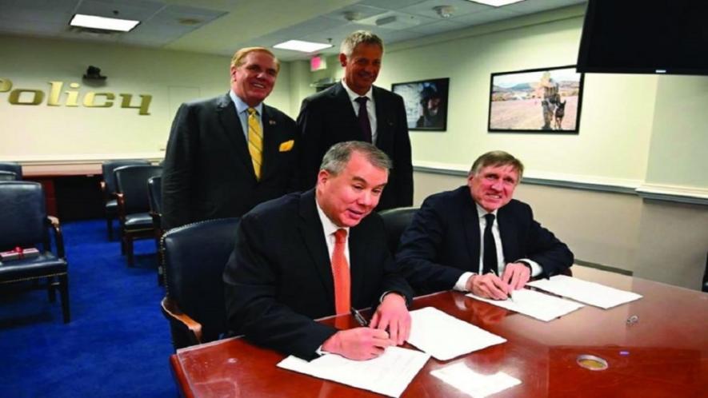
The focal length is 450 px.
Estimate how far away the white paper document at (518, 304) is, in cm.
152.6
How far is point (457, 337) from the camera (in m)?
1.27
